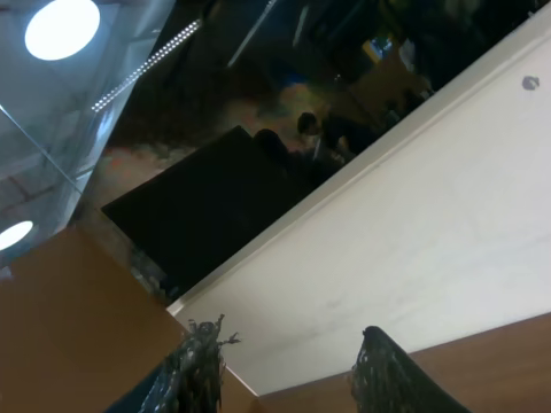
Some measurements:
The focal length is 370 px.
Q: What's the distance from my viewpoint to the spot at [68, 324]? Report lengths in cm. Roughly is fine.
A: about 97 centimetres
Q: The spot at [117, 335] or the spot at [70, 194], which one's closer?
A: the spot at [117, 335]
Q: From the spot at [68, 324], how far is the spot at [117, 335]? Report lengths in cm. Roughly is fine.
A: about 12 centimetres
Q: How far away from the viewer does the spot at [372, 262] sit? Report lengths in cm. Roughly is fine.
A: about 70 centimetres
Q: Need depth of the spot at [206, 195] from the camera. Report lengths in cm. Roughly is fine.
A: about 139 centimetres
Q: Of the spot at [229, 39] and the spot at [162, 311], which sits deeper in the scene?
A: the spot at [229, 39]
Q: Measure how far the spot at [162, 311] and the spot at [70, 194] are from each other. Report lengths in cm. Roughly is fine.
A: about 250 centimetres
Q: Report the point-to-point distance between the spot at [229, 39] and the spot at [206, 195]. Report lengths in cm. Roughly is fine.
A: about 206 centimetres
